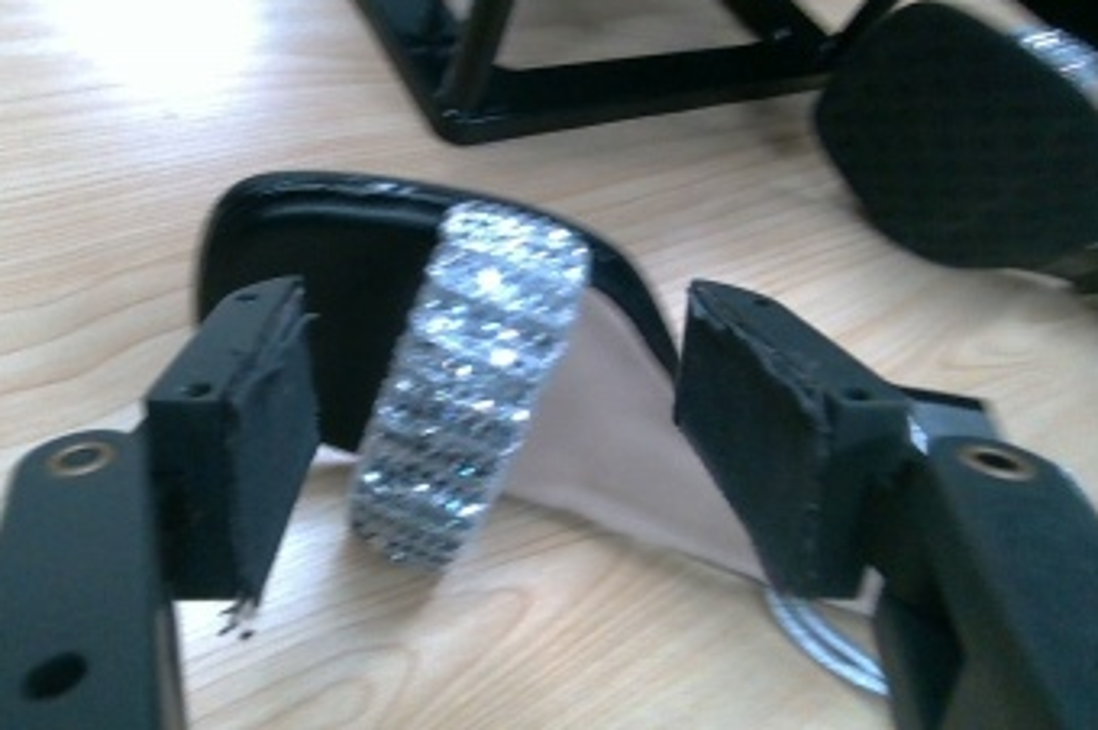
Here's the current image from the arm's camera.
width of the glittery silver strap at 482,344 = 3 cm
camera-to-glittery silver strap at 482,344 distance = 13 cm
